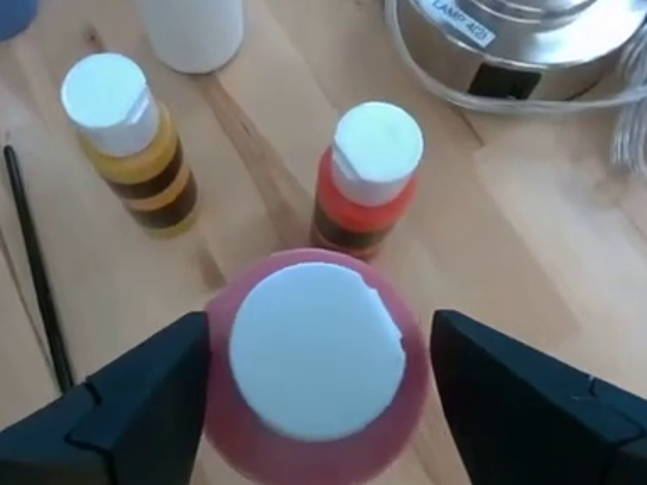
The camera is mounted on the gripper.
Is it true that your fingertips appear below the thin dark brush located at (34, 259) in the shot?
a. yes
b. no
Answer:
a. yes
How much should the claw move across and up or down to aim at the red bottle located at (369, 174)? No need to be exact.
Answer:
Right 15 mm, then up 19 mm
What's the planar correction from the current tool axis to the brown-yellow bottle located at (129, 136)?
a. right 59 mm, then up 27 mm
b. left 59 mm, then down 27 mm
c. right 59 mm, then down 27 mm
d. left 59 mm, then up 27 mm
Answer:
d. left 59 mm, then up 27 mm
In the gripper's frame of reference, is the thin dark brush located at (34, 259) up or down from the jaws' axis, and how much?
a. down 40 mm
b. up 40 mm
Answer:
a. down 40 mm
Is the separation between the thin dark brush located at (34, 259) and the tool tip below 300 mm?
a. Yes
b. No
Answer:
a. Yes
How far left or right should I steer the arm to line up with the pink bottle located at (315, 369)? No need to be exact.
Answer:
Left 5 mm
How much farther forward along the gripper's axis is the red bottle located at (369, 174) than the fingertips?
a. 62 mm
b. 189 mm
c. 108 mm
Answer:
a. 62 mm
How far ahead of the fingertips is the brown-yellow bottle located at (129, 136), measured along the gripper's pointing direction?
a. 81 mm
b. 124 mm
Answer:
a. 81 mm
